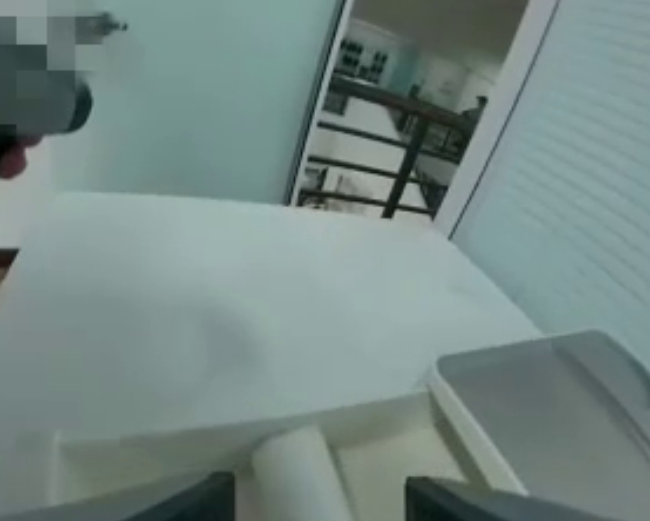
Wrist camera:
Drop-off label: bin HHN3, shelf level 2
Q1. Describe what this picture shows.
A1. A gripper's view of a white surface with an open pale container holding a white rounded object, a grey tray-like item to the right, a hand holding a dark grey device at the upper left, and a dark railing seen through an opening behind.

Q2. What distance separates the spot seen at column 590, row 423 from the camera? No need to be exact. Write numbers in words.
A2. Seventeen centimetres

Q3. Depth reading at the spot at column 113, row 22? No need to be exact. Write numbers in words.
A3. Ninety-three centimetres

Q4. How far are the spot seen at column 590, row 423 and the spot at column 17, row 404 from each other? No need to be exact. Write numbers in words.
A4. Thirty-six centimetres

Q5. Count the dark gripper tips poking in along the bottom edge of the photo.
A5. There are two dark gripper tips along the bottom edge.

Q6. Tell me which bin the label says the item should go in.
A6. Bin HHN3

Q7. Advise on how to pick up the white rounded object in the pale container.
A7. Close the gripper gently around its sides and lift it straight up so it clears the container's walls.

